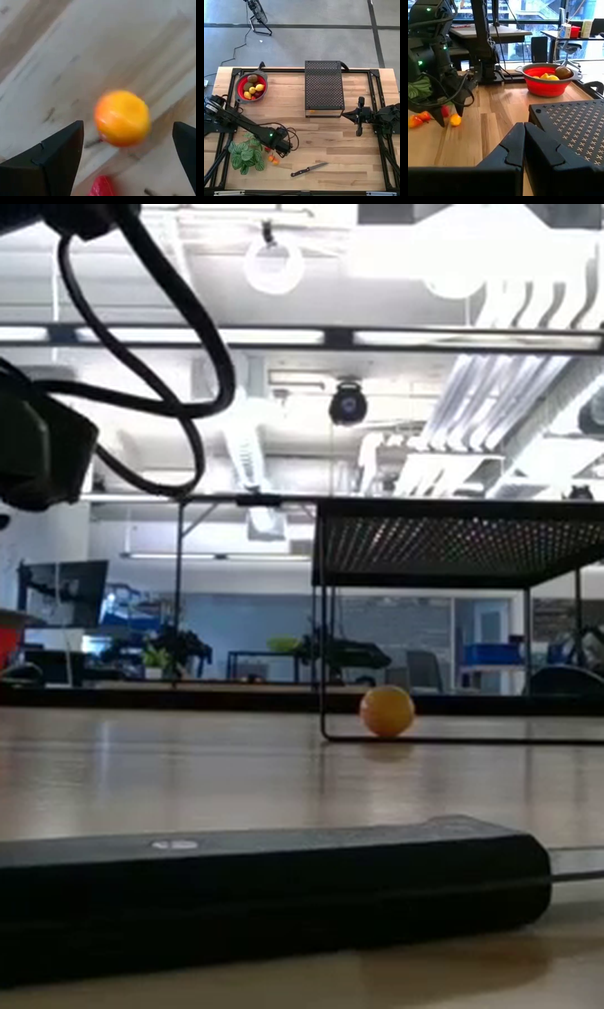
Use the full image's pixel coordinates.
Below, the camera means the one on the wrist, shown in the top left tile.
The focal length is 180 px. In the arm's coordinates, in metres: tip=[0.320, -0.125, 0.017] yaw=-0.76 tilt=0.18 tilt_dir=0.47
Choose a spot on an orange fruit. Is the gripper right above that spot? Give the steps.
Orange fruit: pixel (122, 118)
Where the gripper would land: (127, 130)
Offset right in the picture: about -0.005 m
Offset up in the picture: about 0.012 m
Picture right, in the arm's axes = (cos(yaw), sin(yaw)) = (cos(-0.76), sin(-0.76)) = (0.725, -0.689)
Picture up, in the arm's axes = (-sin(yaw), cos(yaw)) = (0.689, 0.725)
Move = offset right * picture right + offset up * picture up = -0.005 * (0.725, -0.689) + 0.012 * (0.689, 0.725) = (0.005, 0.012) m
Target = tip + move = (0.320, -0.125) + (0.005, 0.012) = (0.325, -0.113) m
Distance to move = sqrt(0.005^2 + 0.012^2) = 0.013 m
Lined up (within 0.02 m)? 0.013 < 0.02, so yes
